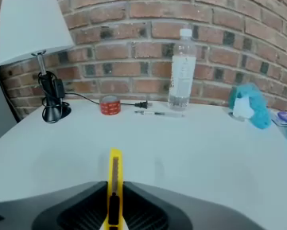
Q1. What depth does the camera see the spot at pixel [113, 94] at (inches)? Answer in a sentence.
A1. That's 16.9 in.

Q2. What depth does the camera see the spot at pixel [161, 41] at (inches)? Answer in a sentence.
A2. That's 13.3 in.

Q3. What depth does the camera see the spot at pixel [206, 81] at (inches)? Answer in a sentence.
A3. That's 15.5 in.

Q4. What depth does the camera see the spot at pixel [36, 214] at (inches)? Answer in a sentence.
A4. That's 1.2 in.

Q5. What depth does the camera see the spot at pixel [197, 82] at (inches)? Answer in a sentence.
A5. That's 15.7 in.

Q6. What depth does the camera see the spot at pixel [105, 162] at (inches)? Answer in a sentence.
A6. That's 7.9 in.

